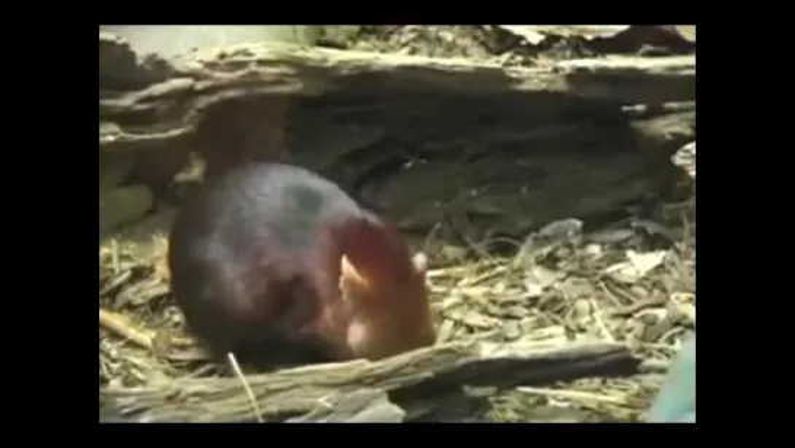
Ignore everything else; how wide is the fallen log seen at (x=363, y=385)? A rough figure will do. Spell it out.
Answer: four centimetres
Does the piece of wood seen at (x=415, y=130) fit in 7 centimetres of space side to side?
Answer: no
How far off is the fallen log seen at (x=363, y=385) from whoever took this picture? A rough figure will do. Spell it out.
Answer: one hundred fifteen centimetres
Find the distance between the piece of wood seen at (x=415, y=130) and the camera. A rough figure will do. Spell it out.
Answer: one hundred sixteen centimetres
